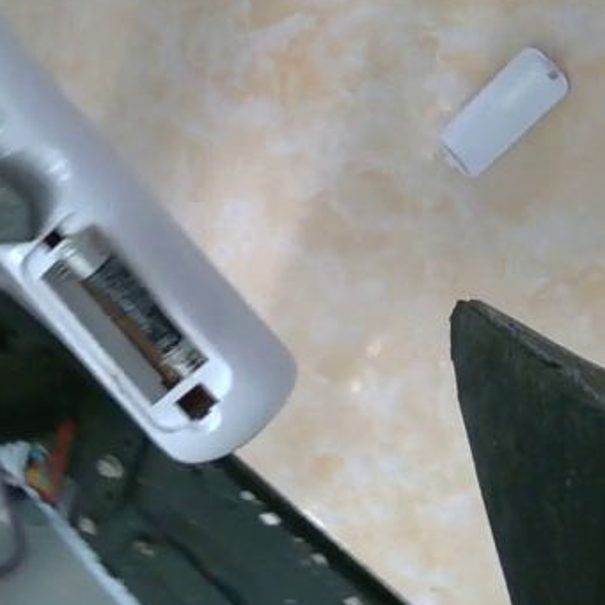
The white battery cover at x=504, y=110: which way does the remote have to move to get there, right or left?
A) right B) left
A) right
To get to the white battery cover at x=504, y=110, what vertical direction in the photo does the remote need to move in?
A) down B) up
B) up
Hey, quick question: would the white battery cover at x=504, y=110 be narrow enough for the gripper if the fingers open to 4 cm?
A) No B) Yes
B) Yes
